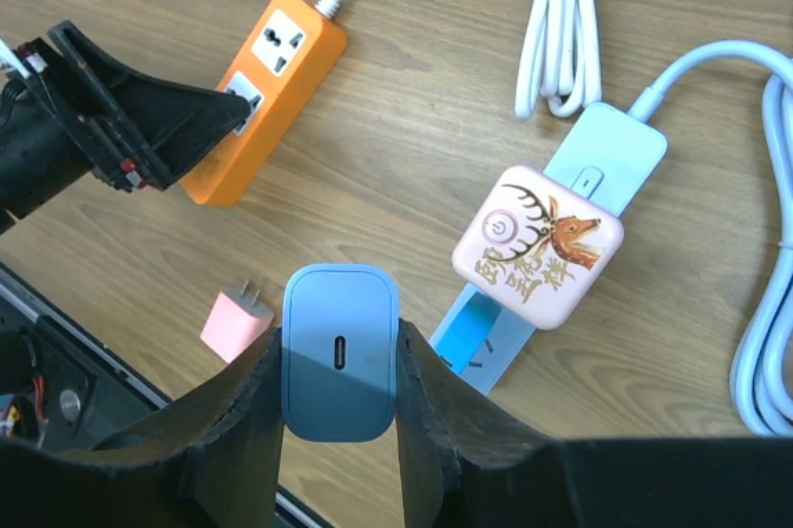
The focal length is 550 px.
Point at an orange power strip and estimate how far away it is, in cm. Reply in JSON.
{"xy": [295, 46], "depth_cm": 35.5}
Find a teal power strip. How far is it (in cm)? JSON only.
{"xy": [609, 156], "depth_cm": 26.7}
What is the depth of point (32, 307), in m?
0.55
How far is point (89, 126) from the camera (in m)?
0.31
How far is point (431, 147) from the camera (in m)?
0.34
